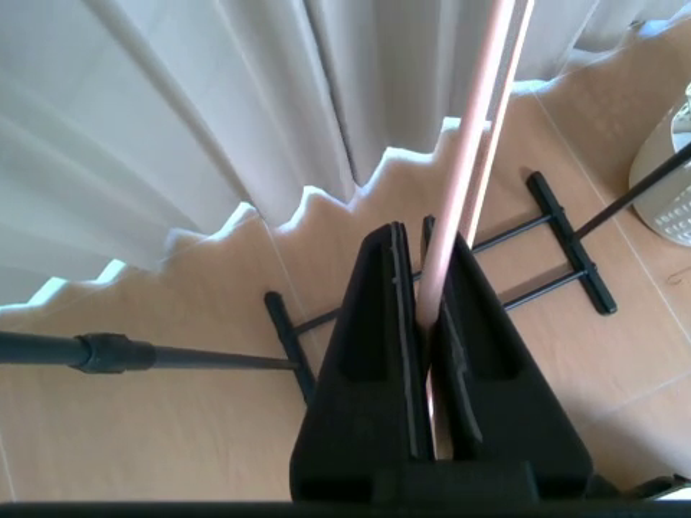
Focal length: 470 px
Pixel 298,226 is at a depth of 129.0cm.
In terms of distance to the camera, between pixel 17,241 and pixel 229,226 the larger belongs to pixel 229,226.
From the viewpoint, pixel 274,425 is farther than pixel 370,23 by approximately 37.4cm.
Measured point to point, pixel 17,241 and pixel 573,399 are 126.0cm apart.
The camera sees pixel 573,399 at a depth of 109.8cm.
